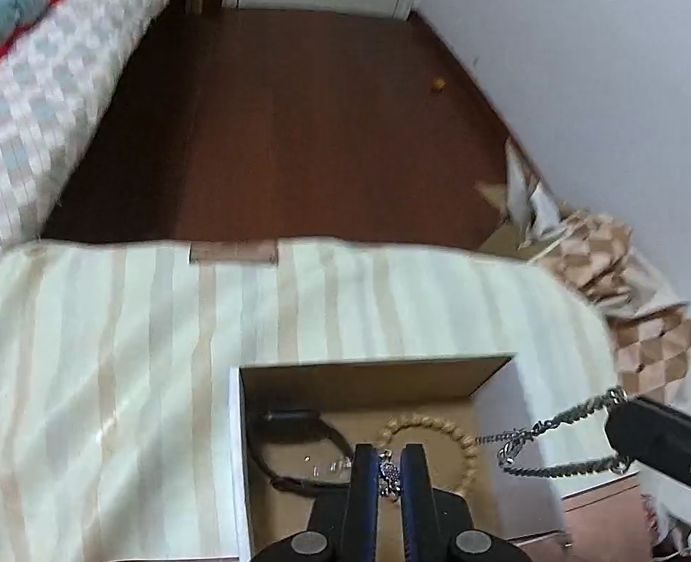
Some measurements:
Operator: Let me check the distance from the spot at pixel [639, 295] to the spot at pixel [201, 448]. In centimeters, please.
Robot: I get 78 centimeters.
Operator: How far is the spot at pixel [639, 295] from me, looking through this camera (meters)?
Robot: Depth: 0.69 meters.
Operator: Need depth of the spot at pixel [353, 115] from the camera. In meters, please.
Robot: Around 1.33 meters.
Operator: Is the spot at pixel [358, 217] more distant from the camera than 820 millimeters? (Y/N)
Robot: Y
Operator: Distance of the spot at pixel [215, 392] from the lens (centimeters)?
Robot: 28 centimeters or so.
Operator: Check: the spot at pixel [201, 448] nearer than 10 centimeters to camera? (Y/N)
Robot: N
